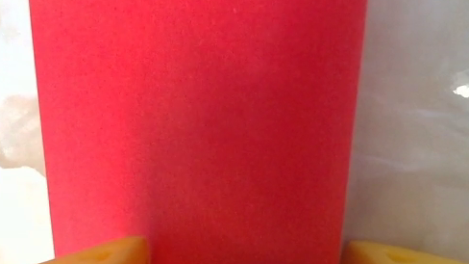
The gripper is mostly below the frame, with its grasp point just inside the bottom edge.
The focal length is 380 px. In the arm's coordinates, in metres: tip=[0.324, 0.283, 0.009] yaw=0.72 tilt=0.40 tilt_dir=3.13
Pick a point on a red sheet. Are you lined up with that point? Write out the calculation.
Red sheet: at (198, 3)
Going straight down, the gripper lands at: (251, 254)
Offset right in the image ≈ -0.007 m
Offset up in the image ≈ 0.058 m
Image right, in the arm's axes = (cos(yaw), sin(yaw)) = (cos(0.72), sin(0.72)) = (0.752, 0.659)
Image up, in the arm's axes = (-sin(yaw), cos(yaw)) = (-0.659, 0.752)
Move = offset right · image right + offset up · image up = -0.007 · (0.752, 0.659) + 0.058 · (-0.659, 0.752) = (-0.043, 0.039) m
New position = tip + move = (0.324, 0.283) + (-0.043, 0.039) = (0.281, 0.322) m
Length of the move = √((-0.043)² + 0.039²) = 0.058 m
Lined up (within 0.02 m)? 0.058 ≥ 0.02, so no
